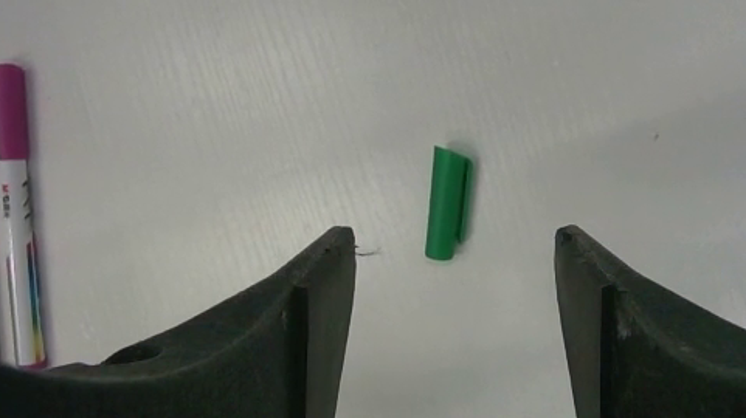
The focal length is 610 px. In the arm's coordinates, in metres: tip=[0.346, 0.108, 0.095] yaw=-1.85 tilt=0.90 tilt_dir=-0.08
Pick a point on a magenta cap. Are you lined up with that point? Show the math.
Magenta cap: pixel (8, 93)
Where the gripper would land if lowered straight down: (507, 212)
Error right in the image ≈ -0.218 m
Error up in the image ≈ 0.049 m
Image right, in the arm's axes = (cos(yaw), sin(yaw)) = (cos(-1.85), sin(-1.85)) = (-0.276, -0.961)
Image up, in the arm's axes = (-sin(yaw), cos(yaw)) = (0.961, -0.276)
Move = error right · image right + error up · image up = -0.218 · (-0.276, -0.961) + 0.049 · (0.961, -0.276) = (0.107, 0.196) m
Target = tip + move = (0.346, 0.108) + (0.107, 0.196) = (0.453, 0.304) m
Length of the move = √(0.107² + 0.196²) = 0.223 m
Lined up (within 0.02 m)? 0.223 ≥ 0.02, so no
